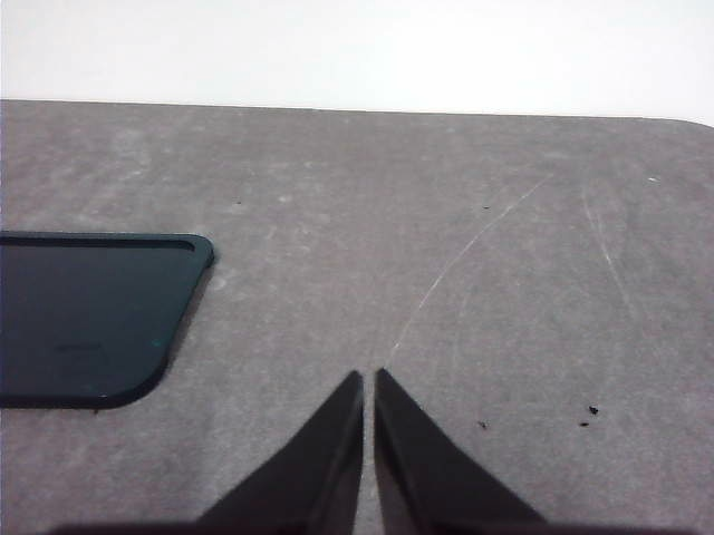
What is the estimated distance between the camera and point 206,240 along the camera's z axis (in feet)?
1.248

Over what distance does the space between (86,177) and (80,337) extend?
246 millimetres

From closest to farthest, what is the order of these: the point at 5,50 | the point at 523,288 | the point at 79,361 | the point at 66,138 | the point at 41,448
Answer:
the point at 41,448 → the point at 79,361 → the point at 523,288 → the point at 66,138 → the point at 5,50

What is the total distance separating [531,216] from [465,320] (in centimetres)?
16.9

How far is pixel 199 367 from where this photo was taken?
0.282 metres

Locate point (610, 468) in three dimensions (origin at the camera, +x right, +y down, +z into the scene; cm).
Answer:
(11.5, 9.6, 23.8)

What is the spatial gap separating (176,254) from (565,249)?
30.1 cm

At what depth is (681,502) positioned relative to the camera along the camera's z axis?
0.737ft

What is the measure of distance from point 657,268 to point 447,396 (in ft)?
0.737

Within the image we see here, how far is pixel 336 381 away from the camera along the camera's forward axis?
0.277m

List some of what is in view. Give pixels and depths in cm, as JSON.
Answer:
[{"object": "black tray", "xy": [89, 323], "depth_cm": 30.3}]

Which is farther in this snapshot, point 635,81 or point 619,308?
point 635,81

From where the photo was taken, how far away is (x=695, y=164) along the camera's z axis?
0.570 metres

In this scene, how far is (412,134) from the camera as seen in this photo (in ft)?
2.038

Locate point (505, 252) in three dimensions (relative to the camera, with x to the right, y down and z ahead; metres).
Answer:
(0.111, -0.011, 0.398)

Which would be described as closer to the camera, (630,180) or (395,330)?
(395,330)

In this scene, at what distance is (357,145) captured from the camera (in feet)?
1.904

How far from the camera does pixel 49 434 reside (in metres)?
0.242
